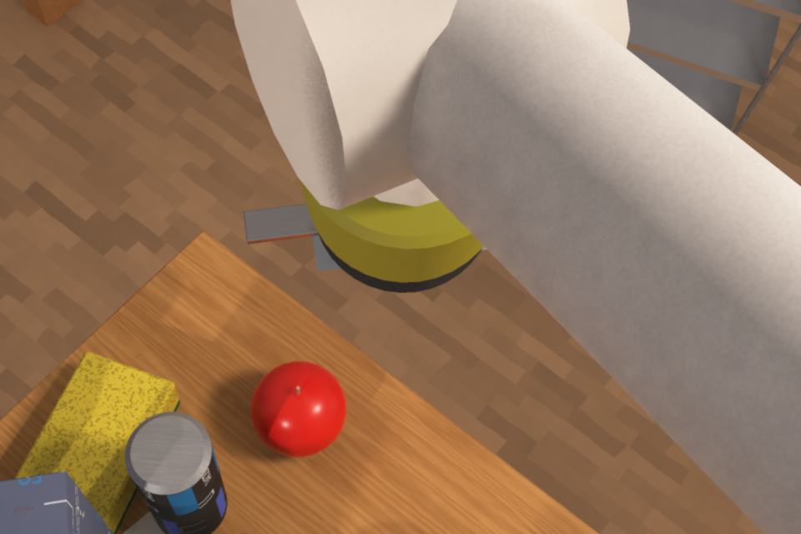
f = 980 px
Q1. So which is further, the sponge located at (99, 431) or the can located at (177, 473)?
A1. sponge

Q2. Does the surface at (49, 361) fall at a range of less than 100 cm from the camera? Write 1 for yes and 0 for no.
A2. 0

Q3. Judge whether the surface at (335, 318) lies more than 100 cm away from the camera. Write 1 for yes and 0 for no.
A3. 1

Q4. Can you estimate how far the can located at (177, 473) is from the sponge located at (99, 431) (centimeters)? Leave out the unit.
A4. 13

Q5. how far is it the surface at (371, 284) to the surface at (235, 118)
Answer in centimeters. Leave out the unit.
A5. 156

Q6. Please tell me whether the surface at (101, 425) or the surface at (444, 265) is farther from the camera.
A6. surface at (101, 425)

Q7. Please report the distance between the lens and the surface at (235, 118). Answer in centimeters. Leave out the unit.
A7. 186

